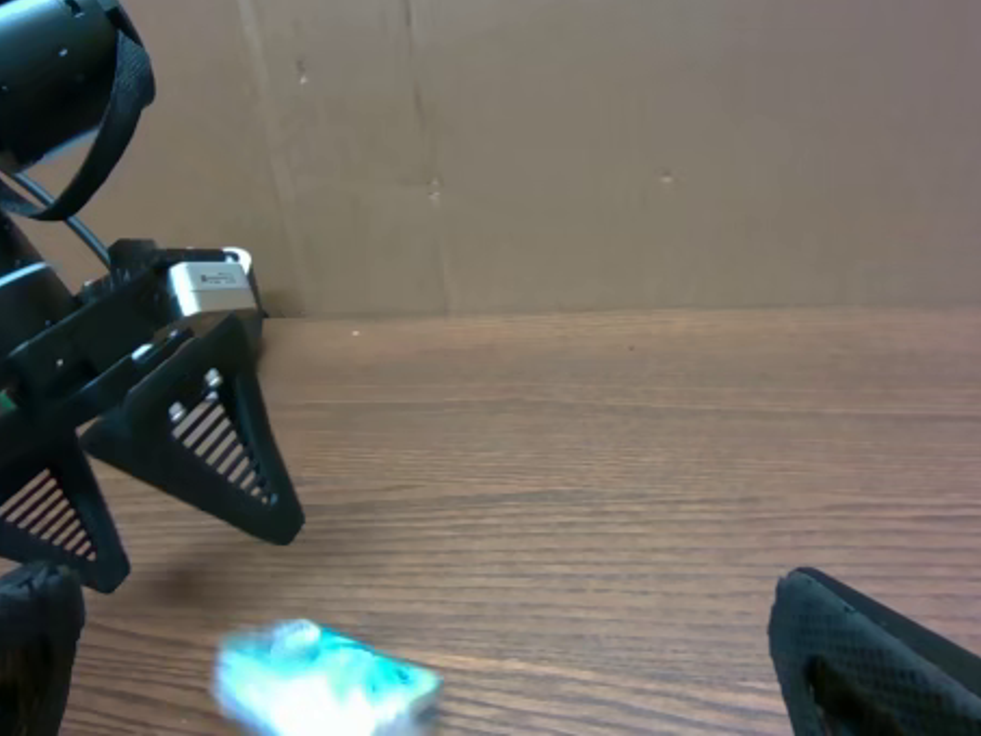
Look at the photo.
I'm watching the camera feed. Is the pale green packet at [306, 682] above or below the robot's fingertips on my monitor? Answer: below
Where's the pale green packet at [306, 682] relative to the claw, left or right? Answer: left
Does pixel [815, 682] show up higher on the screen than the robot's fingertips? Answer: no
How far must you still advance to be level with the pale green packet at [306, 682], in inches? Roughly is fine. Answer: 5 in
